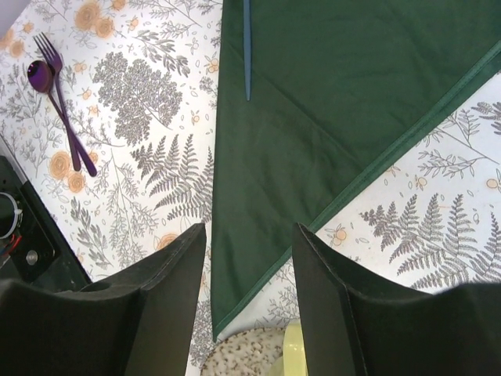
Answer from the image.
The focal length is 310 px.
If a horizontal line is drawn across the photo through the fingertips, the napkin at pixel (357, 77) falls above it.
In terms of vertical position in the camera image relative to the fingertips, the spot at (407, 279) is further down.
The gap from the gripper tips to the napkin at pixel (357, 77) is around 9.5 in.
